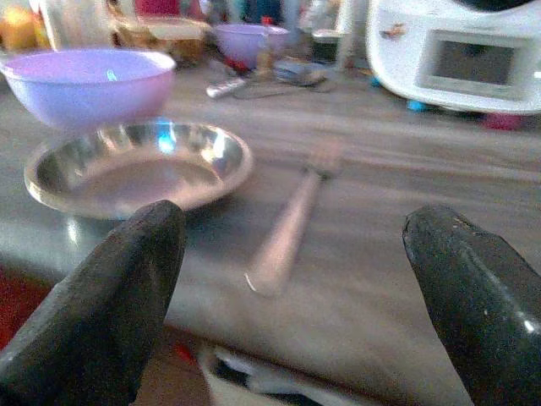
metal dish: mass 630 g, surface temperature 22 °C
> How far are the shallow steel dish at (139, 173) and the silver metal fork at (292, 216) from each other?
My estimate is 4 in.
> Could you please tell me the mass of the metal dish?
The metal dish has a mass of 630 g.
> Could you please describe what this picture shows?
A fork lies on a grayish tabletop between two dark gripper fingers, with a shiny metal dish and a purple bowl to the left and a white device and assorted items in the background.
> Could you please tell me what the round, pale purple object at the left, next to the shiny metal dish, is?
It is a purple bowl.
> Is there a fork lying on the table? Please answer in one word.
Yes
